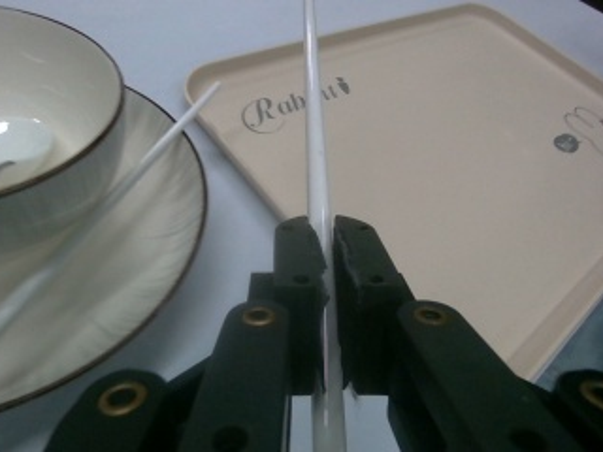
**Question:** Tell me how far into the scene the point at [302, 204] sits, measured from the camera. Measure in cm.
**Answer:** Maybe 23.9 cm.

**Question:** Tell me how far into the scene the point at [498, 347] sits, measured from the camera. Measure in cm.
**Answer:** Maybe 21.6 cm.

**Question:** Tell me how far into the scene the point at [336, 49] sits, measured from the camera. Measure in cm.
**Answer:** Maybe 34.4 cm.

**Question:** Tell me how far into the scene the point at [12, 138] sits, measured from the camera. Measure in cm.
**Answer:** Maybe 18.2 cm.

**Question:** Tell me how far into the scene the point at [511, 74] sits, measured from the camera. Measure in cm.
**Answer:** Maybe 39.1 cm.

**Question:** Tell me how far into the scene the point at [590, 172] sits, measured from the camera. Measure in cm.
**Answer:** Maybe 32.8 cm.

